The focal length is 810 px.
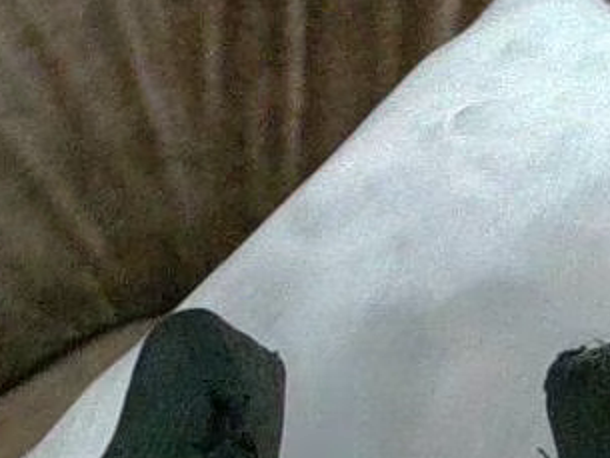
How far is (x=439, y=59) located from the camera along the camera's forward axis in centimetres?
29.8

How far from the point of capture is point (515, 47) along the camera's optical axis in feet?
0.90

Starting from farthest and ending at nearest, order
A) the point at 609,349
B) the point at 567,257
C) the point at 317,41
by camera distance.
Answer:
the point at 317,41
the point at 567,257
the point at 609,349

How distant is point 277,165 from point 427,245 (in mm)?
335

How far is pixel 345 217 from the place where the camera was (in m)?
0.25

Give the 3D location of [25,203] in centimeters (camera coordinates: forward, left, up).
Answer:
(53.5, 17.9, 1.6)

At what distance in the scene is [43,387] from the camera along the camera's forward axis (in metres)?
0.58

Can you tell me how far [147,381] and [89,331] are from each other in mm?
543

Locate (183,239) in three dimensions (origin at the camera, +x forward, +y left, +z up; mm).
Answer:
(586, 86, -8)

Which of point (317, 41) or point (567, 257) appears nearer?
point (567, 257)

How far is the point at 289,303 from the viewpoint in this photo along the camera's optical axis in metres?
0.24

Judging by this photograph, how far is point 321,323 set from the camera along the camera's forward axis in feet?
0.74

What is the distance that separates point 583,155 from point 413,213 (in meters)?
0.05

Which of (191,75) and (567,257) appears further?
(191,75)

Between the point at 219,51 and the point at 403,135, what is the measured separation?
29.3 cm

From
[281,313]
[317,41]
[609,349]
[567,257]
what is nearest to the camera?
[609,349]

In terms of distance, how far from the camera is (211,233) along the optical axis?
0.58m

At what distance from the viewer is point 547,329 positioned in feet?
0.61

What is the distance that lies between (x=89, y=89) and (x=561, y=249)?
1.312 feet

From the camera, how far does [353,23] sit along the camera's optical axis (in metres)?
0.51

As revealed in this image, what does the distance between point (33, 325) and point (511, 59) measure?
1.357 ft

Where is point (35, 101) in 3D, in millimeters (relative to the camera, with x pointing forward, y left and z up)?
(520, 166, 78)

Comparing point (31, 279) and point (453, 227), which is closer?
point (453, 227)
